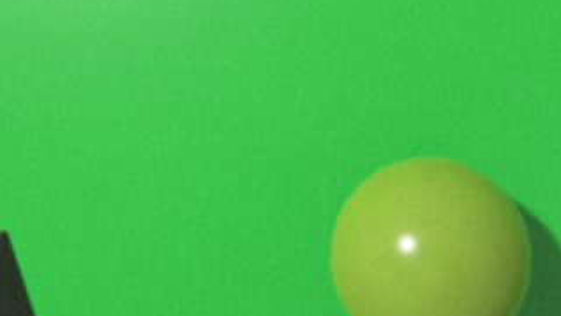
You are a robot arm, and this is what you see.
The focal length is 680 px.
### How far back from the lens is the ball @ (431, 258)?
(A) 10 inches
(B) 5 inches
(B) 5 inches

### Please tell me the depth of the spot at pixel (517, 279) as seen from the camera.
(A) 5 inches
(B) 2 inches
(A) 5 inches

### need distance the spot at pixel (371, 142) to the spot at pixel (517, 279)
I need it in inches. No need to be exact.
2 inches

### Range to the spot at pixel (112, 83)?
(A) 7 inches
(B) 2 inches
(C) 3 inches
(A) 7 inches

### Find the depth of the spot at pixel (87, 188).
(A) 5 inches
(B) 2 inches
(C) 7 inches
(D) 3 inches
(C) 7 inches

